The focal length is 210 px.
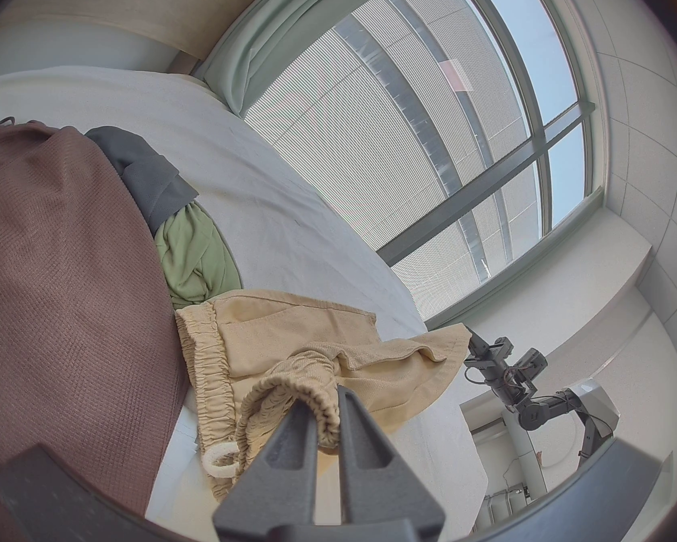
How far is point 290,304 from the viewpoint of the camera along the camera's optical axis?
28.0 cm

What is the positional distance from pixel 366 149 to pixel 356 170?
0.131m

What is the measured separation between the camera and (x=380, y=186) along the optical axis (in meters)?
1.257

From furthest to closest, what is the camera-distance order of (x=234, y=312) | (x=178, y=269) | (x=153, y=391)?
(x=234, y=312) > (x=178, y=269) > (x=153, y=391)

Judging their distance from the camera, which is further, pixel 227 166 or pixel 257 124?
pixel 257 124

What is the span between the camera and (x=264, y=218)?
0.393 metres

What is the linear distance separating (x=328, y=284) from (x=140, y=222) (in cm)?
37.2

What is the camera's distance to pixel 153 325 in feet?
0.372

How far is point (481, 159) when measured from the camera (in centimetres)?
123.0

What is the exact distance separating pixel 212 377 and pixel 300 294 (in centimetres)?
22.0

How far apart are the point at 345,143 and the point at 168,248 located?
44.76 inches

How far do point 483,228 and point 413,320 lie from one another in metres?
1.070

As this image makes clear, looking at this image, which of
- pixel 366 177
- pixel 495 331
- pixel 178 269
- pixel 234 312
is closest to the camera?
pixel 178 269

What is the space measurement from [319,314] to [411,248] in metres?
1.283

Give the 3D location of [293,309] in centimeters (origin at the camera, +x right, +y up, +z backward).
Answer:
(-6.0, -5.1, -27.2)

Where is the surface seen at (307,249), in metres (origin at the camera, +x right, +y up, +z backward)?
(-0.072, 0.051, -0.480)

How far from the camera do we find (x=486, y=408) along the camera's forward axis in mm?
1725

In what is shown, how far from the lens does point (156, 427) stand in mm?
81

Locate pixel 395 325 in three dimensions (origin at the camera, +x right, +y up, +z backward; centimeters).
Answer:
(20.2, -19.2, -71.5)

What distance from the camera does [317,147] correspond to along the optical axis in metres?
1.034

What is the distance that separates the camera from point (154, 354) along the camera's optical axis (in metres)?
0.105

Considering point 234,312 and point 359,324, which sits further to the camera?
point 359,324

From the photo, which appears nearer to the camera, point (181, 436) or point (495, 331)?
point (181, 436)
